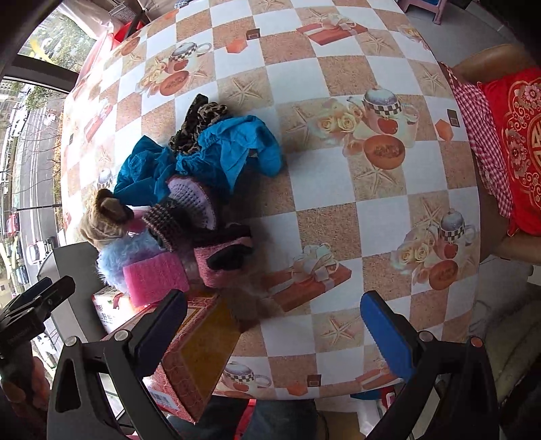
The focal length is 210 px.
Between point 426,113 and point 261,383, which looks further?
point 261,383

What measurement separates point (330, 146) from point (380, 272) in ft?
0.50

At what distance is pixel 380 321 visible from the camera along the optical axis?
3.24 inches

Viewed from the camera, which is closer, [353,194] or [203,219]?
[203,219]

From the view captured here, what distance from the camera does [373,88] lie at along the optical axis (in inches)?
7.34

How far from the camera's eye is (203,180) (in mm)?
194

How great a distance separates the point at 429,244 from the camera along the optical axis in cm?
20.3

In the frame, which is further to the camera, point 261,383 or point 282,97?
point 261,383

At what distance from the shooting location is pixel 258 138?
160 mm

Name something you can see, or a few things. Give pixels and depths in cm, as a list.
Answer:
- pink carton (189, 366): 12.9 cm

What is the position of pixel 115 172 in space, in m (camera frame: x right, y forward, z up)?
(-0.255, 0.256, 0.096)

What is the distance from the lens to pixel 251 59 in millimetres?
203

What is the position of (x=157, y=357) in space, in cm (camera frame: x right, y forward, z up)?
(-5.1, 6.9, -5.5)

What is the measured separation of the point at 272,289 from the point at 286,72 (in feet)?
0.87

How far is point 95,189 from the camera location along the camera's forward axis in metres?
0.27

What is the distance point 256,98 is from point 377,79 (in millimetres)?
154

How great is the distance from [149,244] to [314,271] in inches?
7.29

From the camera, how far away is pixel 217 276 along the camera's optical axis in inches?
7.39
